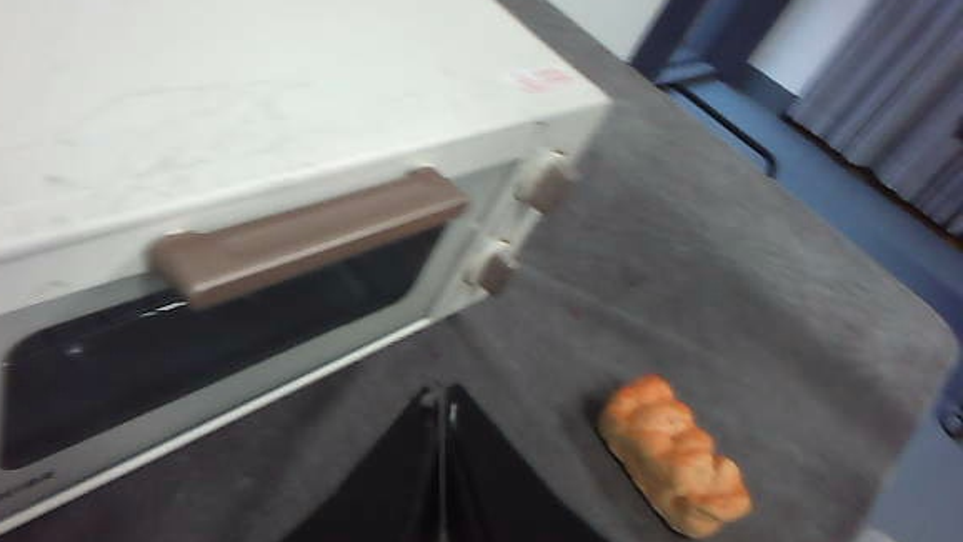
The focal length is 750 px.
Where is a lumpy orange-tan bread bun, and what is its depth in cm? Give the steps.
Location: (693, 486)
Edge pixels: (639, 487), (706, 432)
Apparent size = √((706 − 639)² + (487 − 432)²) = 87 px
Actual size ≈ 5.6 cm
Depth = focal length × actual size / apparent size = 750 × 5.6 / 87 = 48.3 cm
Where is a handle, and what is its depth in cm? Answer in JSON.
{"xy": [217, 267], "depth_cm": 25.0}
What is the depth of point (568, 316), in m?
0.616
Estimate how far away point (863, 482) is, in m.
0.603
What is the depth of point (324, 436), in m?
0.447
